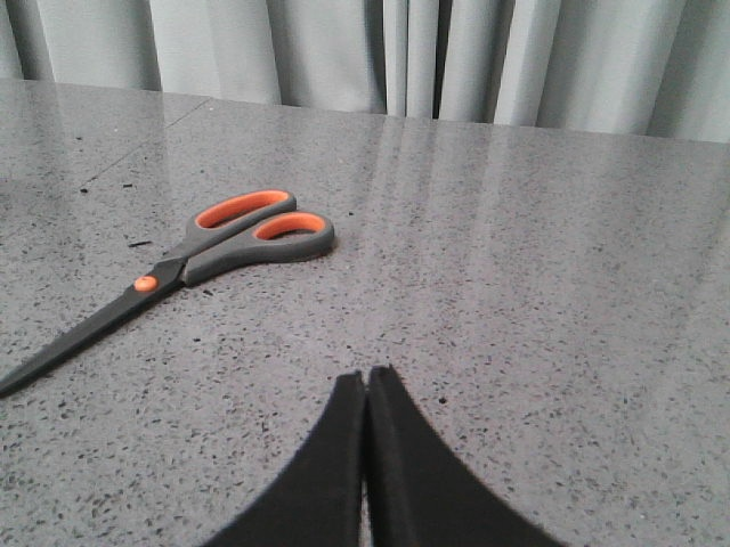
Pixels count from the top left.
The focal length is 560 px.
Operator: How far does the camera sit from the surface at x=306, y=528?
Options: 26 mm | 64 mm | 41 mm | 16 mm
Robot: 64 mm
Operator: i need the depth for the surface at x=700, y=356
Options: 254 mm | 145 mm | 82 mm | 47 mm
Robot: 254 mm
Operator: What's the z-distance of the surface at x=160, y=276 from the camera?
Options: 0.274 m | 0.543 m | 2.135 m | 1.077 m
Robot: 0.274 m
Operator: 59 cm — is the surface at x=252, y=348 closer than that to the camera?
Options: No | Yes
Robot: Yes
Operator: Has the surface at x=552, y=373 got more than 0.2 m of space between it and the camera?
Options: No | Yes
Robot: Yes
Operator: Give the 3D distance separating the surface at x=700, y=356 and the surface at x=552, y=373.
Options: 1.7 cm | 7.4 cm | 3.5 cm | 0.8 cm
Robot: 7.4 cm
